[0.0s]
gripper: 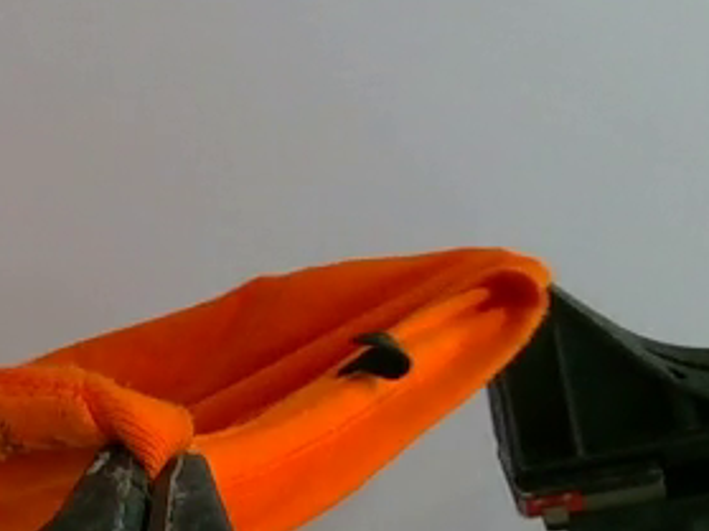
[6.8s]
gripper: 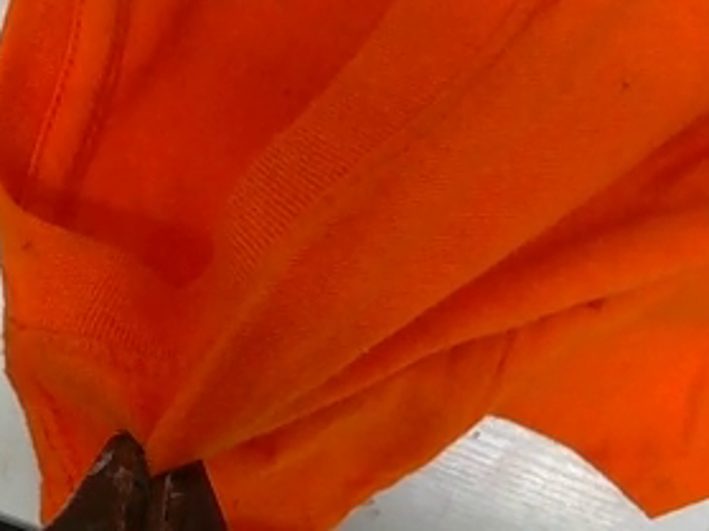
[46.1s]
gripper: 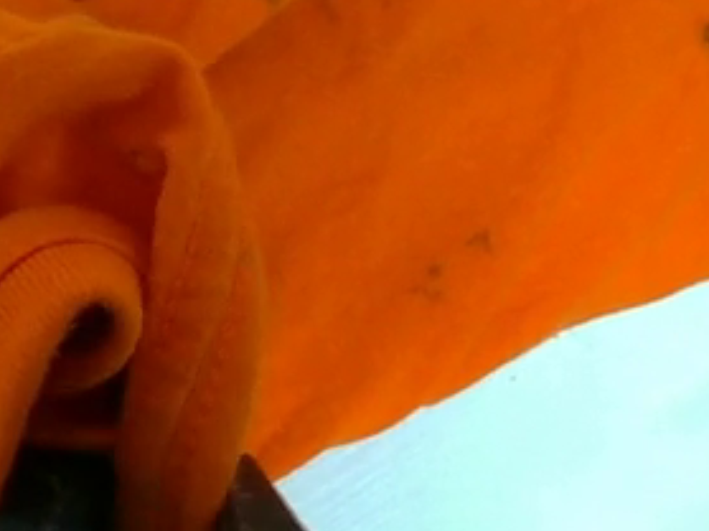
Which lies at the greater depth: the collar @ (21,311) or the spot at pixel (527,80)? The spot at pixel (527,80)
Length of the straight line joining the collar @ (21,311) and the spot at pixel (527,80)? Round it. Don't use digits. Twelve centimetres
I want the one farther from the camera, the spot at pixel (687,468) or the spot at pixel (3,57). The spot at pixel (687,468)
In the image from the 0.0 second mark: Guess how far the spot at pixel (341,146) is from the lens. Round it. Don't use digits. Sixty-three centimetres
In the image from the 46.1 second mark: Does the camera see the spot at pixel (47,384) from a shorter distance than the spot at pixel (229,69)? Yes
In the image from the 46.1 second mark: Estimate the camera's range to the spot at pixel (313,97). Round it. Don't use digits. Eighteen centimetres
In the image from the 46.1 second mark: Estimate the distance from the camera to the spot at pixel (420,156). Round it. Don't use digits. Nineteen centimetres
